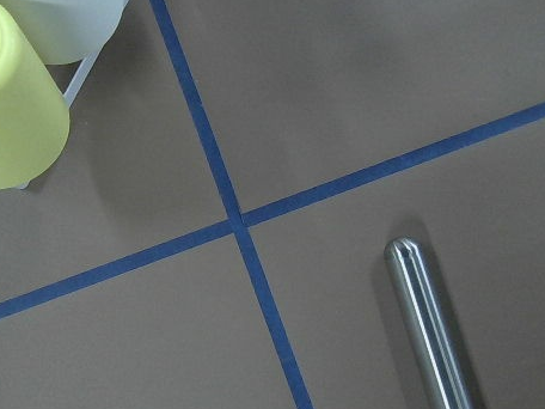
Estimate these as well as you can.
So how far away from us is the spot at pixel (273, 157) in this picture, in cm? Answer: Approximately 37.4 centimetres.
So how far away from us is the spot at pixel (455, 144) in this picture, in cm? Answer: Approximately 37.6 centimetres.
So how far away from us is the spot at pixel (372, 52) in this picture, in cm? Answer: Approximately 38.0 centimetres.
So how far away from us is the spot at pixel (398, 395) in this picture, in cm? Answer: Approximately 36.4 centimetres.
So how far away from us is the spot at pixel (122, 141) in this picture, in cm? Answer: Approximately 37.3 centimetres.
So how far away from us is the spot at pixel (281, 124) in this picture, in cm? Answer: Approximately 37.6 centimetres.
